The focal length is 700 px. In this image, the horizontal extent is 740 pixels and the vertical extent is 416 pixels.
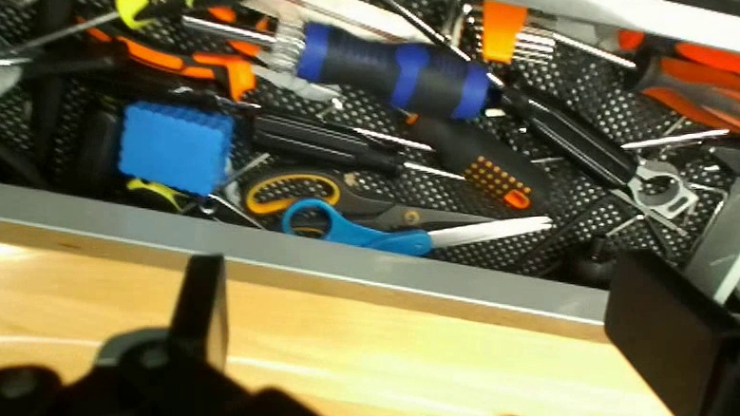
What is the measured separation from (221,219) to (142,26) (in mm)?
149

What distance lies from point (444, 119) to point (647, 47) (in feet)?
0.489

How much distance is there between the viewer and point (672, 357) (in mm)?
140

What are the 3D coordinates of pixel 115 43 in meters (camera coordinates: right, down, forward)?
(-0.174, -0.112, 0.475)

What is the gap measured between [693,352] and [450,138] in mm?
400

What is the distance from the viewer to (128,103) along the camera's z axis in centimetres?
48.7

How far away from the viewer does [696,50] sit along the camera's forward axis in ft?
1.670

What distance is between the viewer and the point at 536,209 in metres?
0.563

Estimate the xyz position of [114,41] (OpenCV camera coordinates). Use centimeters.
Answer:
(-17.5, -11.4, 47.5)

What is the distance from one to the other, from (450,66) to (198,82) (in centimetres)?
17.7

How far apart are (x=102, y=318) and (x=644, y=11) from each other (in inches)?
15.66

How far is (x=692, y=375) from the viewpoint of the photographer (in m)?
0.134

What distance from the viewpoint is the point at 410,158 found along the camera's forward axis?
0.537m

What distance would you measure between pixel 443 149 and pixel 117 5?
24.8 centimetres

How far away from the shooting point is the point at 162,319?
44.0 centimetres

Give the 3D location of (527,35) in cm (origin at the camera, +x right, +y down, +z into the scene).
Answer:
(10.9, -12.0, 50.6)

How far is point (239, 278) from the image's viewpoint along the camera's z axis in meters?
0.454

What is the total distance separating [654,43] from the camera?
1.690ft
